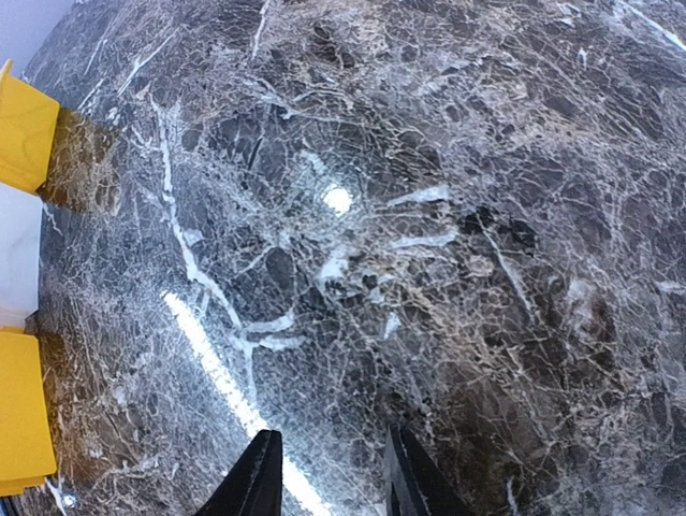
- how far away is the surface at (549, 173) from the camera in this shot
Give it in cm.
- 11.7 centimeters
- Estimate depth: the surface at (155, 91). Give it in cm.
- 21.0 centimeters
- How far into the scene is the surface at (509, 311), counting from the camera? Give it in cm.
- 11.3 centimeters
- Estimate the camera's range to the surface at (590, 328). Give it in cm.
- 10.1 centimeters
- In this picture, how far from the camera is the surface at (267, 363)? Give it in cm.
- 13.8 centimeters
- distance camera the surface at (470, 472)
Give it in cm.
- 10.4 centimeters
